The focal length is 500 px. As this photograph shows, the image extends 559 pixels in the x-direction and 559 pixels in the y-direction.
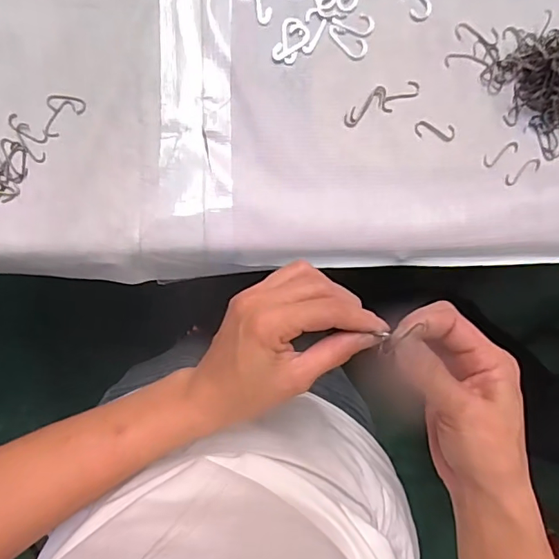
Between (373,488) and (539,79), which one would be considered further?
(539,79)

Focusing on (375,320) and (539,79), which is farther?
(539,79)

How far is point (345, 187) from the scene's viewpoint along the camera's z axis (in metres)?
0.466

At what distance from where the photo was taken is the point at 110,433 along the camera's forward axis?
28.8 cm

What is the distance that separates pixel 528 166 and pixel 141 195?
1.140 ft

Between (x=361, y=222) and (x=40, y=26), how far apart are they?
1.061 feet

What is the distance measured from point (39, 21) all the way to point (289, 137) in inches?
9.23

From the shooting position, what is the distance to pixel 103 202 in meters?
0.440

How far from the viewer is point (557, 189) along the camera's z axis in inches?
19.32

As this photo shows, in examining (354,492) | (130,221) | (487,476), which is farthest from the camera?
(130,221)

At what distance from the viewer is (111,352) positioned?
139.2 cm

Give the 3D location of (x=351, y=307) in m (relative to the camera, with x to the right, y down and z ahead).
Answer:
(0.042, 0.018, 0.303)

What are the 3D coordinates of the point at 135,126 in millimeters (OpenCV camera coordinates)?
(-128, -132, 448)

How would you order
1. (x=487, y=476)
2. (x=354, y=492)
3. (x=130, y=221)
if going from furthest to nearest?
(x=130, y=221) > (x=354, y=492) > (x=487, y=476)

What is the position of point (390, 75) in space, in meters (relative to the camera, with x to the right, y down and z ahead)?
(0.094, -0.175, 0.473)

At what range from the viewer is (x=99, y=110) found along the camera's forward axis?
0.444m

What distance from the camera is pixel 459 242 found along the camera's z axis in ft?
1.575

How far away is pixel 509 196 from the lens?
1.590ft

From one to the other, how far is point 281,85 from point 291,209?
0.107 metres

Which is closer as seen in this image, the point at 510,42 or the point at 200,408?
the point at 200,408

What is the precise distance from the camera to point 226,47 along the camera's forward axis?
1.504 feet

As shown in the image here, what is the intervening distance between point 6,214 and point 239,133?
0.219 metres
